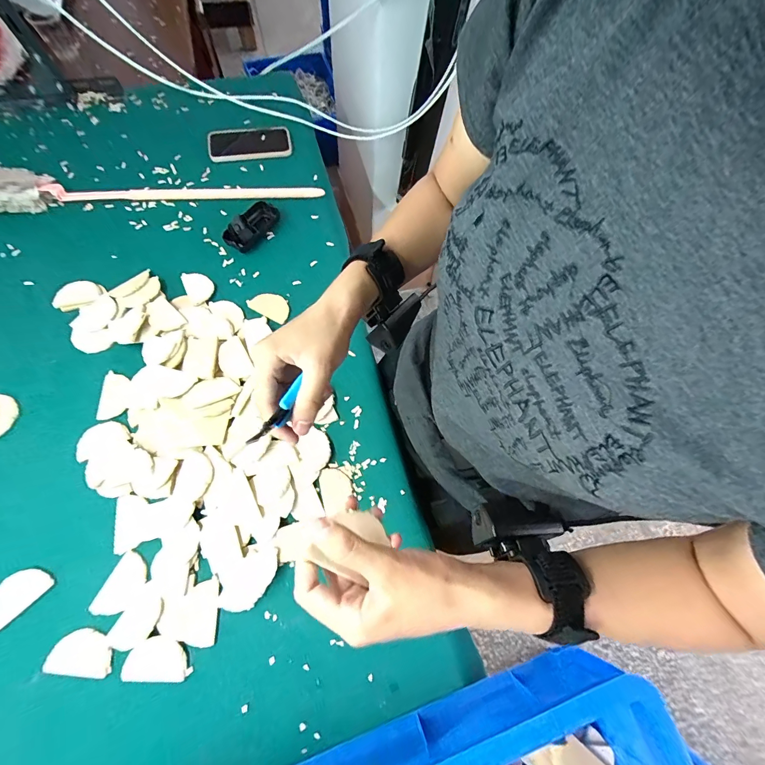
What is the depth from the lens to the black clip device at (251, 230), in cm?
62.5
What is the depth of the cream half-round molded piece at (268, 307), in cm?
58.0
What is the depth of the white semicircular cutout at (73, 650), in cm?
39.8
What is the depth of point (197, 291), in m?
0.574
